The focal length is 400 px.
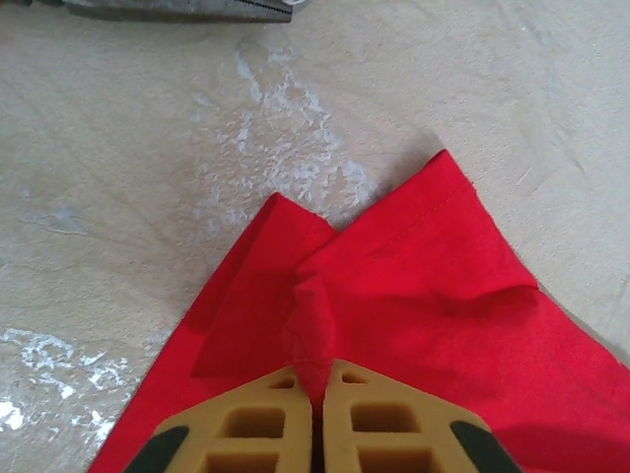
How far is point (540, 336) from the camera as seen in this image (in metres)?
0.167

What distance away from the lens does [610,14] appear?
17.7 centimetres

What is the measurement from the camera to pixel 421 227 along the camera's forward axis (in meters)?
0.145

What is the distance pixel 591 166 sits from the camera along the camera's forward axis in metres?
0.183

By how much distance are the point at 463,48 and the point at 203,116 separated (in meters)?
0.102

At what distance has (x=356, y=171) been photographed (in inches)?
5.45

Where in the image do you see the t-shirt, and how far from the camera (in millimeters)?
[438,297], 152 millimeters

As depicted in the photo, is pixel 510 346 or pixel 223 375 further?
pixel 510 346

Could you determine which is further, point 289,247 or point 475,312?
point 475,312

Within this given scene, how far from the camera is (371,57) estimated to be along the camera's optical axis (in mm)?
136

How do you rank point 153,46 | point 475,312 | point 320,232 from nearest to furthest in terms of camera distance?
point 153,46
point 320,232
point 475,312

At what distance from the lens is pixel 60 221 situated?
0.107 meters

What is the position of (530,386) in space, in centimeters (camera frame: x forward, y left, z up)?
(16.9, -9.2, -6.4)

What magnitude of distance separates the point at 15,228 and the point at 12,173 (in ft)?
0.048

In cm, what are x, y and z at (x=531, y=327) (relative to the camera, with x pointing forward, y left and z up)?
(16.3, -9.0, -3.8)

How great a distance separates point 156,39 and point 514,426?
200 mm

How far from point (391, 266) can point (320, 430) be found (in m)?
0.083

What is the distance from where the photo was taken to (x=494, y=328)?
158 mm
